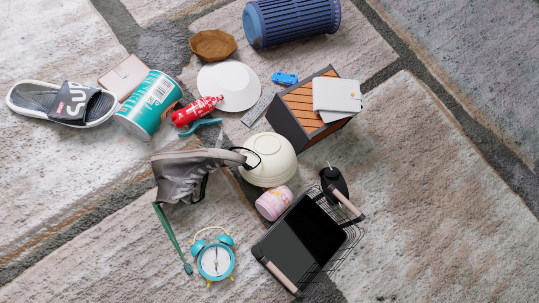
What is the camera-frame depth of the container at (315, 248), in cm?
89.3
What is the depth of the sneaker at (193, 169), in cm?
87.9
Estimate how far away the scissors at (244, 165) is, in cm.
92.0
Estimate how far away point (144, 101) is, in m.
0.888
